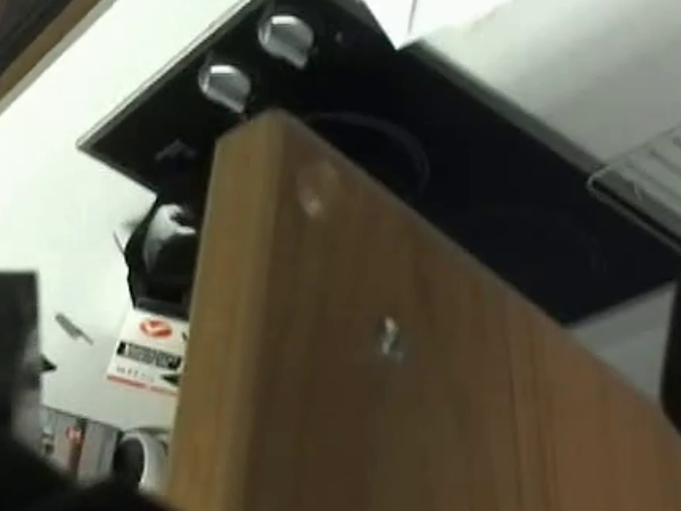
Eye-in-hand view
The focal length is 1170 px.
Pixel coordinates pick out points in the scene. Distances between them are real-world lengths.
Between point x=559, y=230 and point x=107, y=276, what's the distance? A rough figure will do. Tell me briefly. Answer: Best guess: 45 cm.
How long would a straight line from point x=142, y=51 to point x=182, y=276 be? A rough figure will do. Tell me briefly. Answer: Best guess: 31 cm.
How far does point x=207, y=115 sit from point x=487, y=140? A rough figure will do. Answer in a sentence. Answer: It's about 23 cm.
the depth at point x=559, y=230? A rough figure will do. Answer in a sentence. Answer: It's about 107 cm away.
